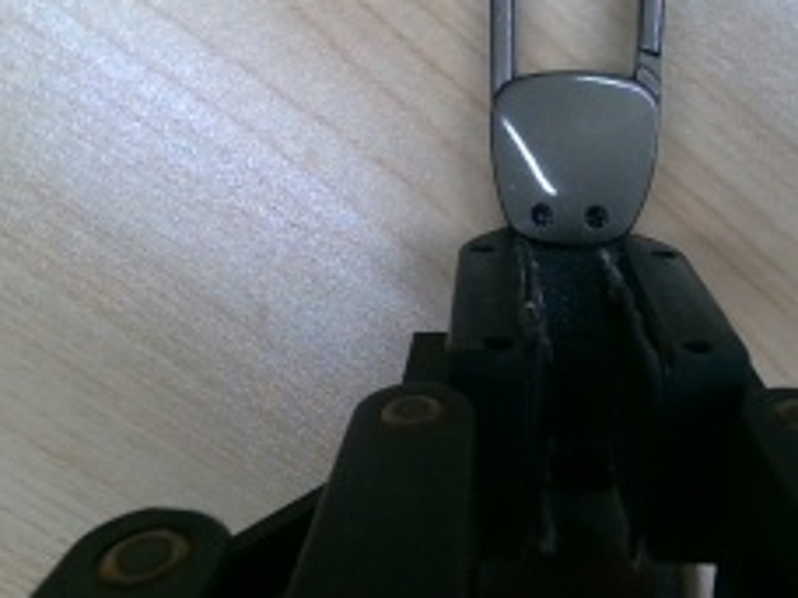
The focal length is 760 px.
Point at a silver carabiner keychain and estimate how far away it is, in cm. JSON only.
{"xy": [572, 138], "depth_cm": 8.1}
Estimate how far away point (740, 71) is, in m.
0.10
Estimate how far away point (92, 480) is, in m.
0.12
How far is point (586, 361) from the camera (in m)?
0.09
